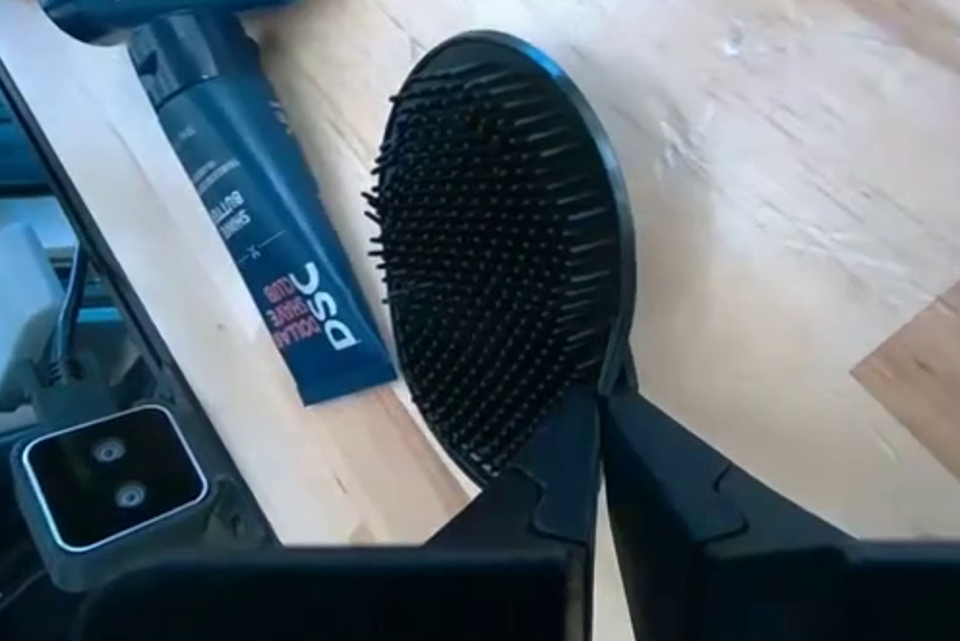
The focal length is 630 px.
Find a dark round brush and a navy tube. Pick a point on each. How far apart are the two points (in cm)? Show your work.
Dark round brush: at (498, 200), depth ≈ 11.7 cm
Navy tube: at (192, 49), depth ≈ 16.1 cm
Gap across the image ≈ 9.5 cm
Depth gap = 16.1 − 11.7 = 4.4 cm
Straight-line distance = √(gap across the image² + depth gap²) = √(9.5² + 4.4²) = 10.5 cm
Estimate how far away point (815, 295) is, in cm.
9.6
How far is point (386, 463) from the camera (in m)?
0.17
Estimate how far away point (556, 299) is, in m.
0.11
